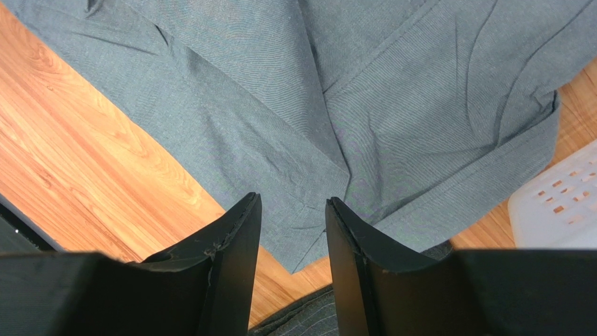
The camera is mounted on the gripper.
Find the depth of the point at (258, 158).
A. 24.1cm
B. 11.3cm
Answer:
A
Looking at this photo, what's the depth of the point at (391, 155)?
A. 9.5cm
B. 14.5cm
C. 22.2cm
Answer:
C
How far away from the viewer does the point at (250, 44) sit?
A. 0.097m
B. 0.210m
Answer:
B
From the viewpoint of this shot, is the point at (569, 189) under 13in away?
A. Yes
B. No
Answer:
A
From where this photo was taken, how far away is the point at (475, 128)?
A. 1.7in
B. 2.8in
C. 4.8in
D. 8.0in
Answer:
D
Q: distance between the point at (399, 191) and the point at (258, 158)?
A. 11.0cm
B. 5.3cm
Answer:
A
